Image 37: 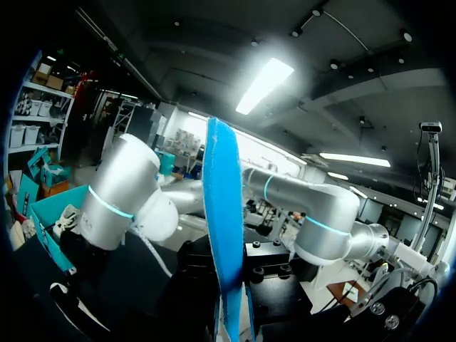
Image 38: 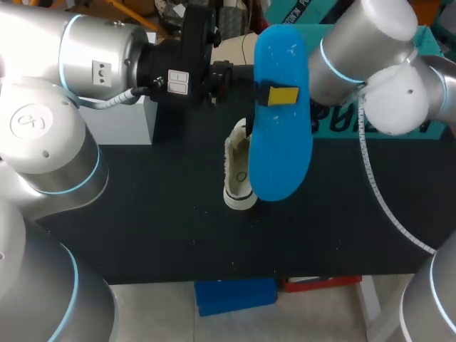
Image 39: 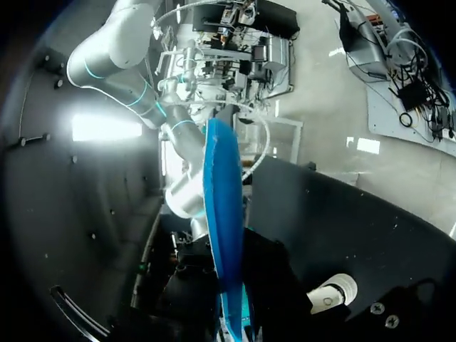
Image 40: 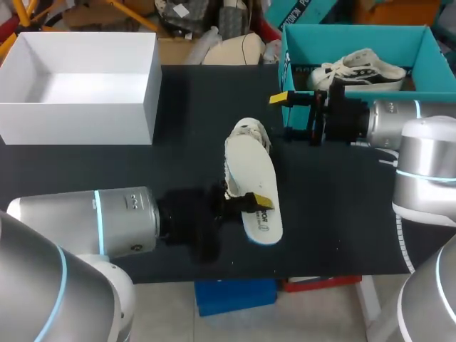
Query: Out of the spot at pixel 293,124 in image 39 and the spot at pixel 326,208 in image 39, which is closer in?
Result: spot at pixel 326,208 in image 39
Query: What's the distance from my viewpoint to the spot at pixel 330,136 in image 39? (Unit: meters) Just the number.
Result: 0.97
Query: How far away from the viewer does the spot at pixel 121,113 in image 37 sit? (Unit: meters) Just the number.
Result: 3.12
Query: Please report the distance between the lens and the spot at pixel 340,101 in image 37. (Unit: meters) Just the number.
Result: 1.55
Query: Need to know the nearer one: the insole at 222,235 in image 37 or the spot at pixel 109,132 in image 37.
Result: insole at 222,235 in image 37
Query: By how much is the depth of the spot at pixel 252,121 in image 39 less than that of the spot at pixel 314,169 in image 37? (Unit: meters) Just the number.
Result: 3.63
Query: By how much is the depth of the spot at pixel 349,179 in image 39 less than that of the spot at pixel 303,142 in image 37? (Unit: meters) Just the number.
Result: 3.84
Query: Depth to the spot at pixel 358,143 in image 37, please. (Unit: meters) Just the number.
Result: 2.53
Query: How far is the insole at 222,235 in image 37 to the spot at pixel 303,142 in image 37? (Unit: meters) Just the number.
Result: 5.24
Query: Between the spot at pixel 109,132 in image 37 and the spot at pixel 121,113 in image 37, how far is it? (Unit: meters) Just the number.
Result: 0.65
